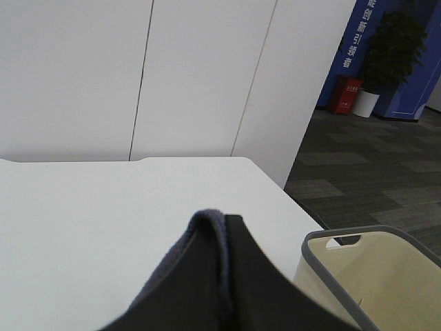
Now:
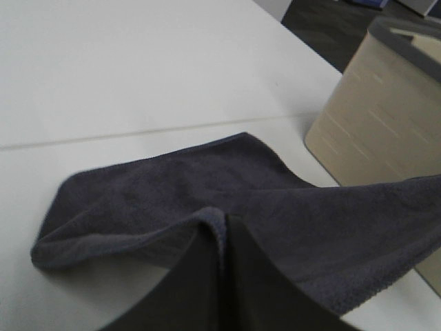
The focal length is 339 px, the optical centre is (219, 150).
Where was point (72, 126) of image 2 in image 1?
out of view
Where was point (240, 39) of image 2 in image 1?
hidden
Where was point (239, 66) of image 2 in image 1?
hidden
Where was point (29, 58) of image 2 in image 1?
[49, 274]
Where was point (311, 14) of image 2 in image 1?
[341, 135]
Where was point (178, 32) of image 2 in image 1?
[178, 218]
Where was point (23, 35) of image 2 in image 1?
[50, 250]
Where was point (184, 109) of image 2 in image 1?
hidden
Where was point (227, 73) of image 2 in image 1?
hidden
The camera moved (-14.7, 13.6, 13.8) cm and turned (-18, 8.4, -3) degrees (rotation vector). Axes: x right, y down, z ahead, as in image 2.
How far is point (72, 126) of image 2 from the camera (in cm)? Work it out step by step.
Same point in image 1: out of view, so can't triangulate
Depth by eye ≈ 40.5 cm
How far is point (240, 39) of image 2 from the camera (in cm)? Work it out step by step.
Same point in image 1: hidden, so can't triangulate
Depth by eye ≈ 79.7 cm
